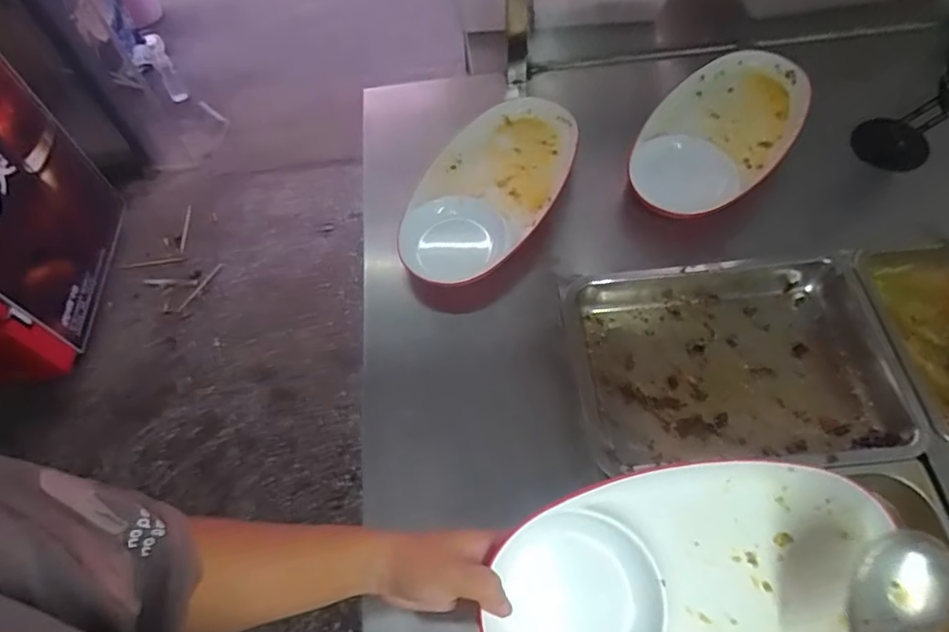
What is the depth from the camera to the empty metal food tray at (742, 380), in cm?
68.4
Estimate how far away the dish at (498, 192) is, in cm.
78.8
